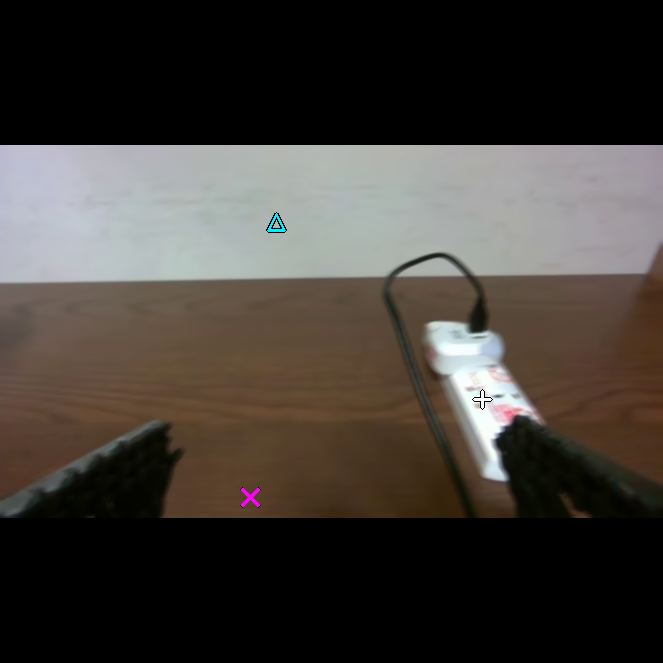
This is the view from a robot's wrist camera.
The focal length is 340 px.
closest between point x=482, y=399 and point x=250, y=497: point x=250, y=497
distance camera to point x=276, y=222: 0.560 meters
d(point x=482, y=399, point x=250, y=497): 0.216 meters
